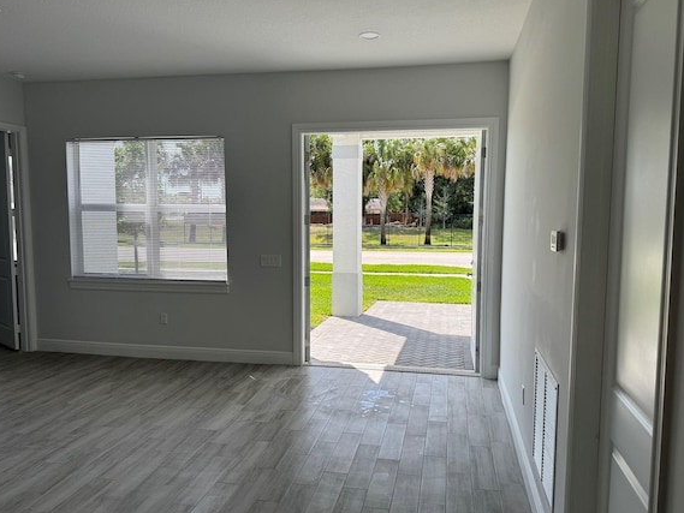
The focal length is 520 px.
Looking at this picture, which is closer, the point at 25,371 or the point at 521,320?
the point at 521,320

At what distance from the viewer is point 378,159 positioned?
12.4 m

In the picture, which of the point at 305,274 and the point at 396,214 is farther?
the point at 396,214

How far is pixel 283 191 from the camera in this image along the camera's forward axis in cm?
483

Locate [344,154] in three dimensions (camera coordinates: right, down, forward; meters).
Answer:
(0.03, -1.41, 7.25)

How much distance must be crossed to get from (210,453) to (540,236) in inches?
90.5

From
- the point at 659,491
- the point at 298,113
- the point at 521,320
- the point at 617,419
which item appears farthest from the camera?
the point at 298,113

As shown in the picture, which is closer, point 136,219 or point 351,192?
point 136,219

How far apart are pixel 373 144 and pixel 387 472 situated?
1007 centimetres

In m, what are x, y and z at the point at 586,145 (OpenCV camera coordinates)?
(0.83, -0.38, 1.77)

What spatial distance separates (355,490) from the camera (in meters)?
2.78

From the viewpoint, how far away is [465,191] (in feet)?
41.8

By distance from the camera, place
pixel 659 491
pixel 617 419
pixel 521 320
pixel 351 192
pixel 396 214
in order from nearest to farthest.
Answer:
pixel 659 491 → pixel 617 419 → pixel 521 320 → pixel 351 192 → pixel 396 214

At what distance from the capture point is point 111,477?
2924 millimetres

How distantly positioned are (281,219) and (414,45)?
6.25ft

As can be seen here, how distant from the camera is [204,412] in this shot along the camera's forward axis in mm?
3854

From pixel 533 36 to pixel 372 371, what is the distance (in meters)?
3.05

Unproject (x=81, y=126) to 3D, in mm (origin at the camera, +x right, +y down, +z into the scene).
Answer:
(-2563, -1277, 5187)

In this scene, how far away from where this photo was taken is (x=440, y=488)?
110 inches

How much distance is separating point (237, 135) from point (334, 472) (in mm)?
3170

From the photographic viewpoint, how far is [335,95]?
467 centimetres

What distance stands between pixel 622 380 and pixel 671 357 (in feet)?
1.61

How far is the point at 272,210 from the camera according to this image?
16.0 feet
